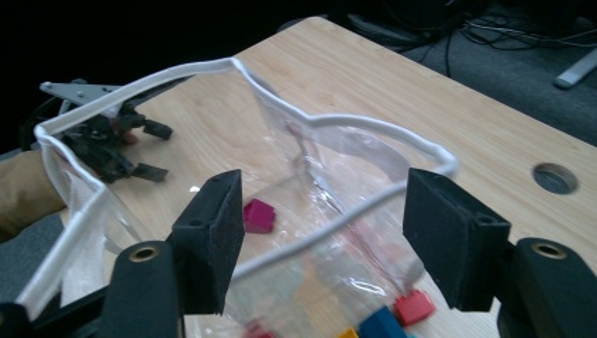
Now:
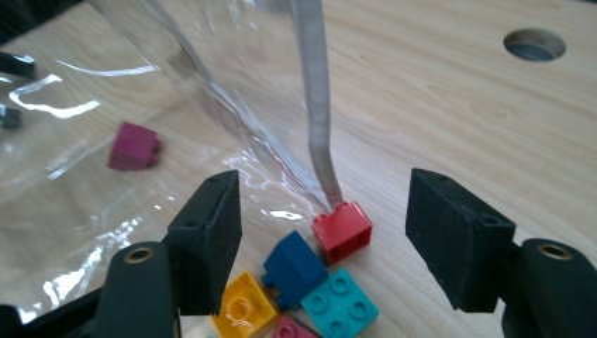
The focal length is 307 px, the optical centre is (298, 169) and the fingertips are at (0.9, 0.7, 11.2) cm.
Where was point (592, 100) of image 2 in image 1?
[593, 233]
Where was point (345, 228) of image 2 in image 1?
[417, 309]
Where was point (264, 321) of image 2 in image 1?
out of view
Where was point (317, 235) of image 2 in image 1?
[399, 311]
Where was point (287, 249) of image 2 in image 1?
[381, 318]
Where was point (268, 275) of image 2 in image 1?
[362, 331]
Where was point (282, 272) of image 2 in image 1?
[375, 332]
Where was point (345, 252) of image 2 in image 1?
[413, 322]
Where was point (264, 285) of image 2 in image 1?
[357, 337]
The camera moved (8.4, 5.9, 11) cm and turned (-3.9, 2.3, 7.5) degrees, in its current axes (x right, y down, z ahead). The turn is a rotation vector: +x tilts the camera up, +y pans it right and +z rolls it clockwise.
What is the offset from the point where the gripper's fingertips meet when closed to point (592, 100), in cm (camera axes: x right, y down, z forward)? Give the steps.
Same point in image 1: (593, 233)
Lens distortion: small
Without the rotation = (593, 233) rotated by (3.9, -2.3, -7.5) degrees = (572, 173)
Disparity in y = 173 − 100 = 73 px
Pixels from centre = 173 − 169 = 4 px
Depth = (focal length × move down − pixels from centre × move ahead) / disparity = (307 × 5.9 − 4 × 11) / 73 = (1811.3 − 44) / 73 = 1767.3 / 73 = 24.2 cm
Right of the camera ≈ 23.4 cm
Down from the camera ≈ -5.4 cm
From the fingertips = (right, down, depth) − fingertips = (23.4, -5.4, 24.2) − (0.9, 0.7, 11.2) = (22.5, -6.1, 13.0) cm
Between the fingers? no
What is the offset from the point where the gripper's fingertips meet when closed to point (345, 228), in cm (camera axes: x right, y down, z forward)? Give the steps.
Same point in image 1: (417, 309)
Lens distortion: small
Without the rotation = (417, 309) rotated by (3.9, -2.3, -7.5) degrees = (415, 268)
Disparity in x = 415 − 345 = 70 px
Pixels from centre = 415 − 298 = 117 px
Depth = (focal length × move right − pixels from centre × move ahead) / disparity = (307 × 8.4 − 117 × 11) / 70 = (2578.8 − 1287) / 70 = 1291.8 / 70 = 18.5 cm
Right of the camera = (x − centre x) × depth / focal length = (345 − 298) × 18.5 / 307 = 2.8 cm
Down from the camera = (y − centre y) × depth / focal length = (228 − 169) × 18.5 / 307 = 3.6 cm
From the fingertips = (right, down, depth) − fingertips = (2.8, 3.6, 18.5) − (0.9, 0.7, 11.2) = (1.9, 2.9, 7.3) cm
Between the fingers? no
